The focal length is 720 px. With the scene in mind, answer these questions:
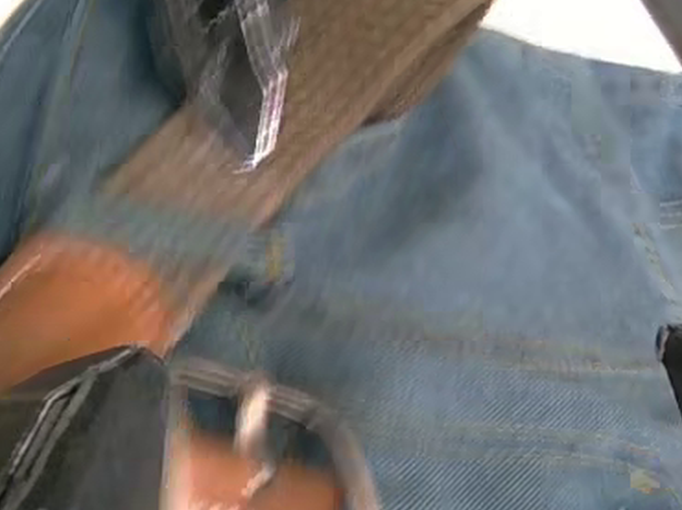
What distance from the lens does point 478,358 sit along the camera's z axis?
209mm

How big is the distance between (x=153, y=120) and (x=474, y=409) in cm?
10.9

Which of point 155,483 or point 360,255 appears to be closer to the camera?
point 155,483

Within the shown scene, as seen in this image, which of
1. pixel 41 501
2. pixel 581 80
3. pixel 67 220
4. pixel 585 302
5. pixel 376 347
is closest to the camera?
pixel 41 501

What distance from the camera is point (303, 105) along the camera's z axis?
171 mm

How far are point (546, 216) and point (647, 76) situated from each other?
145 mm

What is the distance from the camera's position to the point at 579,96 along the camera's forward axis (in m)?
0.340

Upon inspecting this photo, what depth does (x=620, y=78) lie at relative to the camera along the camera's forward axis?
0.363 metres

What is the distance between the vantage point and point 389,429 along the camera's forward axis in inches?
6.70

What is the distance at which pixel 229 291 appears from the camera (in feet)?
0.527

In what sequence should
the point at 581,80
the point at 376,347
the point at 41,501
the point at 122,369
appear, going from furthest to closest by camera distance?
1. the point at 581,80
2. the point at 376,347
3. the point at 122,369
4. the point at 41,501

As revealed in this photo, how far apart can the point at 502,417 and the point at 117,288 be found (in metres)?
0.115

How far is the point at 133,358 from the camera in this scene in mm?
91

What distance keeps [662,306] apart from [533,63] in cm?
12.1

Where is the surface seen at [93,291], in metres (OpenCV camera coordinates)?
(-0.043, 0.007, 0.127)

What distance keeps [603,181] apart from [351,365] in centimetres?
19.0

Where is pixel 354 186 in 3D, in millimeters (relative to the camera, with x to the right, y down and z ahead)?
(4, -19, 213)

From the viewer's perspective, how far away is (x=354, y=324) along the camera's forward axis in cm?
18.4

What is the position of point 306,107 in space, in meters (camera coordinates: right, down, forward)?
(-0.008, -0.033, 0.171)

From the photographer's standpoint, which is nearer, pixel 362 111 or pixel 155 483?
pixel 155 483

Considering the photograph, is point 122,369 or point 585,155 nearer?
point 122,369

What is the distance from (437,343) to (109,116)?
10.2 centimetres

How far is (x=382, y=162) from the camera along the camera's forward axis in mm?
230
